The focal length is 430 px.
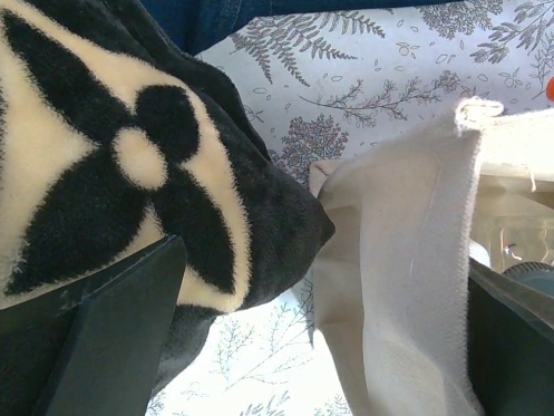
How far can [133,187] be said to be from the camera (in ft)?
0.510

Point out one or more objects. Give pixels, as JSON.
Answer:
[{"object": "clear bottle", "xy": [530, 249]}]

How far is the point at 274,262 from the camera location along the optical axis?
20.7 centimetres

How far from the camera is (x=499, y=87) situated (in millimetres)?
339

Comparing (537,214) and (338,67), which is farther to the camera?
(338,67)

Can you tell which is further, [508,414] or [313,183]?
[313,183]

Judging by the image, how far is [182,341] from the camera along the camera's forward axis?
0.610 ft

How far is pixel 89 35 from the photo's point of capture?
177mm

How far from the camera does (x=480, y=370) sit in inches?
3.77

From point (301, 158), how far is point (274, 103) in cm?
4.7

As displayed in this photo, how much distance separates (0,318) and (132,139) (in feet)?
0.293

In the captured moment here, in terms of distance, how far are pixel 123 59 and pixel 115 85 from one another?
21 millimetres

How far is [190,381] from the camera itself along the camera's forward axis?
0.342 metres

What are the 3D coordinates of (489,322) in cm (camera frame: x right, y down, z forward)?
(4.6, 2.5, 9.1)

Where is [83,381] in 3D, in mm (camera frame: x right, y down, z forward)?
(-38, 34, 90)

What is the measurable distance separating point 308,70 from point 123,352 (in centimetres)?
26.6

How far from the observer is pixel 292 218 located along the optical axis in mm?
217

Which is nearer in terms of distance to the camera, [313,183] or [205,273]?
[205,273]
